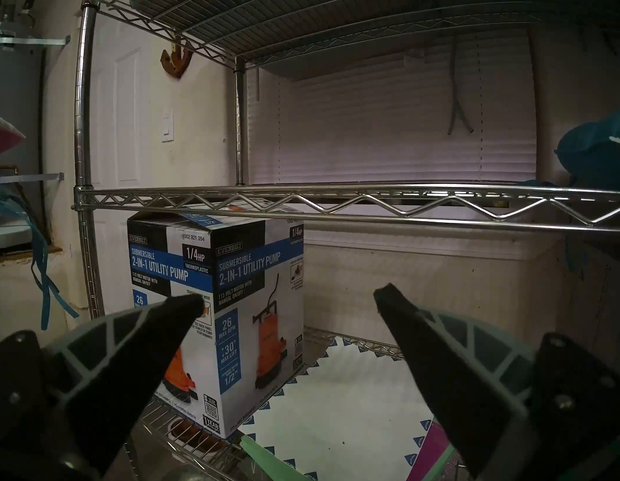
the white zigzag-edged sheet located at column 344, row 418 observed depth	16.2in
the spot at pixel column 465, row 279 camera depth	26.4in
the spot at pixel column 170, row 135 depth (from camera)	39.0in
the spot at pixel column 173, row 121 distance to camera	38.3in
